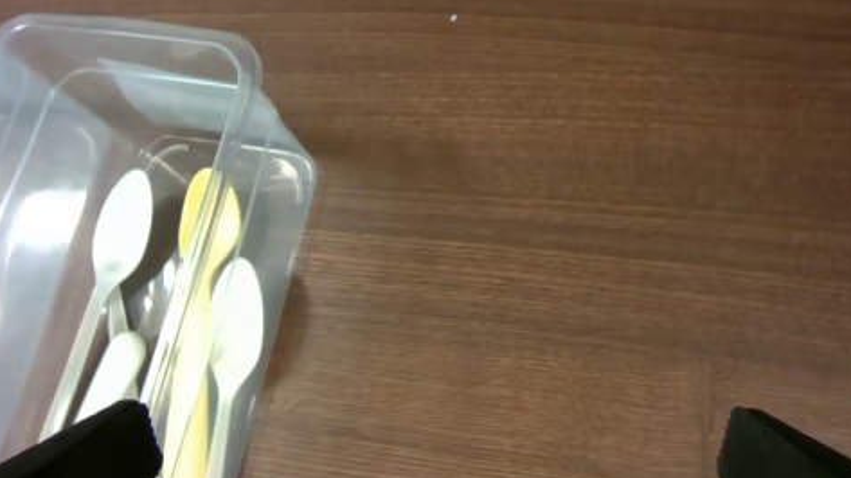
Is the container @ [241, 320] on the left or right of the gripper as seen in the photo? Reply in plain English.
My answer: left.
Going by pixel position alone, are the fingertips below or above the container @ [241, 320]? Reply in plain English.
In the picture, the fingertips are below the container @ [241, 320].
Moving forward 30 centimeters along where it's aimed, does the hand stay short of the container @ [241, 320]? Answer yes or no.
No.
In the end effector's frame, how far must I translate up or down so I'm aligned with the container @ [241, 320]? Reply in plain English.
Move 8.9 centimeters down.
